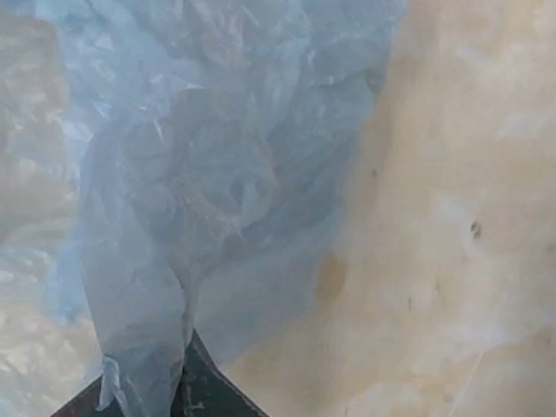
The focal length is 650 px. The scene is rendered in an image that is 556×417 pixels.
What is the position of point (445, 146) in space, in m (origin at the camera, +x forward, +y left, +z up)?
(0.269, -0.064, 0.024)

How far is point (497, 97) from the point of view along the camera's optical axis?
27.2 cm

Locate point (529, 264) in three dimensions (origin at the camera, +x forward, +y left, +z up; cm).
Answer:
(24.8, -8.9, -2.0)

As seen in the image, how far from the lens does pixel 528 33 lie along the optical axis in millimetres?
278

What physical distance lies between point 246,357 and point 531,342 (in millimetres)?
102

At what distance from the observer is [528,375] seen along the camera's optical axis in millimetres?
235

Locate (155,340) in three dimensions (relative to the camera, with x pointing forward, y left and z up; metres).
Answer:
(0.119, 0.023, -0.025)

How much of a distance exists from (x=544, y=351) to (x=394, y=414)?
0.183ft

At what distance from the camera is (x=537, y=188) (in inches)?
10.11

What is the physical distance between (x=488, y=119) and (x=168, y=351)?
0.636 feet

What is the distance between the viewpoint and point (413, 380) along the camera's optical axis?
0.24m

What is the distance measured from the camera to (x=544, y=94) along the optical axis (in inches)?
10.59

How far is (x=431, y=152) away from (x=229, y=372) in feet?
0.39

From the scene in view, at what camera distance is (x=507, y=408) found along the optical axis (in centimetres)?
23.3

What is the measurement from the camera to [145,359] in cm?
11.0

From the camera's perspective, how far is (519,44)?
27.8cm

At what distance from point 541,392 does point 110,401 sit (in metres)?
0.18
